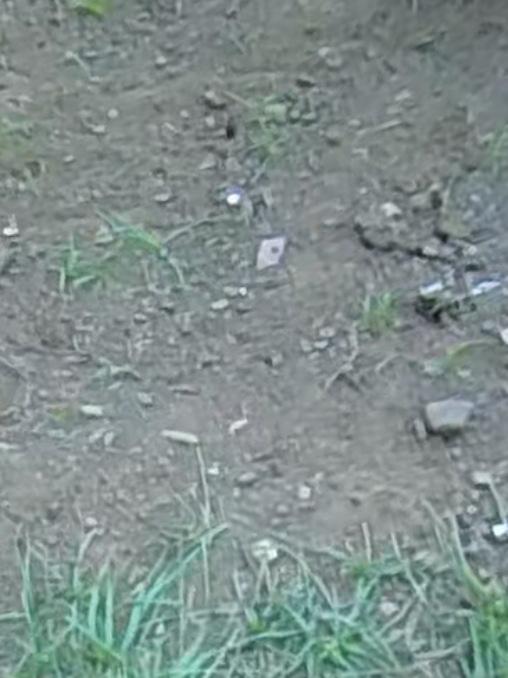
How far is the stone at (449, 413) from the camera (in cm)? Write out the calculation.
Edge pixels: (423, 417), (474, 408)
Actual size ≈ 3.2 cm
Apparent size = sqrt((474 - 423)^2 + (417 - 408)^2) = 52 px
Focal length ≈ 1090 px
Depth = focal length * actual size / apparent size = 1090 * 3.2 / 52 = 67.1 cm
